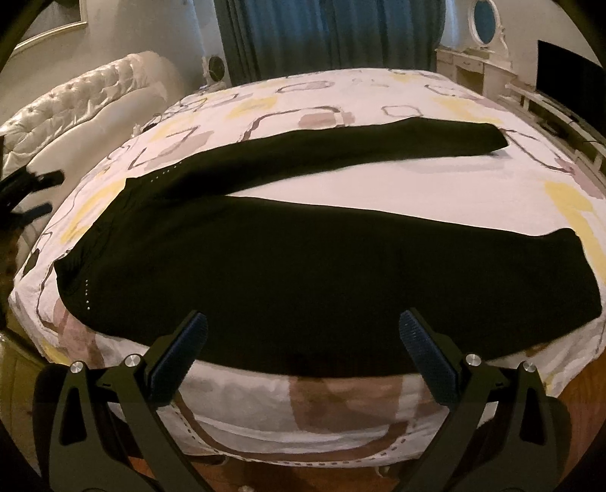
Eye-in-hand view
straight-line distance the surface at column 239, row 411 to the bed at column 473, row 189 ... 38.6cm.
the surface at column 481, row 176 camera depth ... 28.3cm.
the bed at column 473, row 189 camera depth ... 26.3cm.
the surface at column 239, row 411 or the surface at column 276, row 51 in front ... The surface at column 239, row 411.
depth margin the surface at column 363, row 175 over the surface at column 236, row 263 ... 8.9cm.
